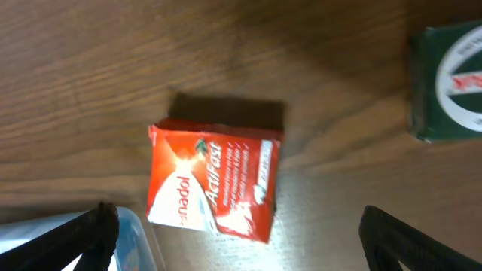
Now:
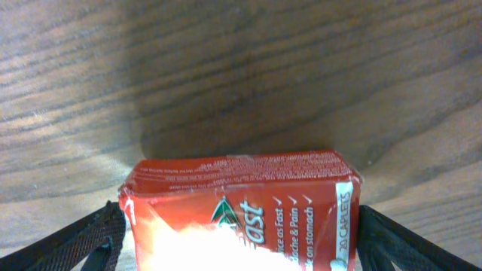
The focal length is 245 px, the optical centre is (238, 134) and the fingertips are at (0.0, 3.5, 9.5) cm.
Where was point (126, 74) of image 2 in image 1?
[171, 73]
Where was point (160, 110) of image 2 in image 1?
[188, 93]
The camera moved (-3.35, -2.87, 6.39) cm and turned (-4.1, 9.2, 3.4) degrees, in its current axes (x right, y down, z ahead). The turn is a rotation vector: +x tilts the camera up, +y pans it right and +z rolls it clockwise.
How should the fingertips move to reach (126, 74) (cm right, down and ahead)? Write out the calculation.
In image 1: (171, 73)
Lens distortion: small
With the camera's turn undone = (171, 73) rotated by (4.1, -9.2, -3.4) degrees = (120, 55)
Parallax in y = 55 - 74 = -19 px
Pixels from centre = 55 - 134 = -79 px
Depth = (focal length * move down - pixels from centre * move ahead) / parallax = (245 * (-2.87) - (-79) * 6.39) / (-19) = (-703.15 - (-504.81)) / (-19) = -198.34 / (-19) = 10.4 cm
Right of the camera = (x - centre x) * depth / focal length = (126 - 238) * 10.4 / 245 = -4.8 cm
Down from the camera = (y - centre y) * depth / focal length = (74 - 134) * 10.4 / 245 = -2.5 cm
Offset = (right, down, depth) - fingertips = (-4.8, -2.5, 10.4) - (0.0, 3.5, 9.5) = (-4.8, -6.0, 0.9) cm
Would closing now pinch that exact spot? no
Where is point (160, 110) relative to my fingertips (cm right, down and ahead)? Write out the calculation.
In image 1: (188, 93)
Lens distortion: small
With the camera's turn undone = (188, 93) rotated by (4.1, -9.2, -3.4) degrees = (141, 77)
Parallax in y = 77 - 110 = -33 px
Pixels from centre = 77 - 134 = -57 px
Depth = (focal length * move down - pixels from centre * move ahead) / parallax = (245 * (-2.87) - (-57) * 6.39) / (-33) = (-703.15 - (-364.23)) / (-33) = -338.92 / (-33) = 10.3 cm
Right of the camera = (x - centre x) * depth / focal length = (160 - 238) * 10.3 / 245 = -3.3 cm
Down from the camera = (y - centre y) * depth / focal length = (110 - 134) * 10.3 / 245 = -1.0 cm
Offset = (right, down, depth) - fingertips = (-3.3, -1.0, 10.3) - (0.0, 3.5, 9.5) = (-3.3, -4.5, 0.8) cm
Would closing now pinch that exact spot? no
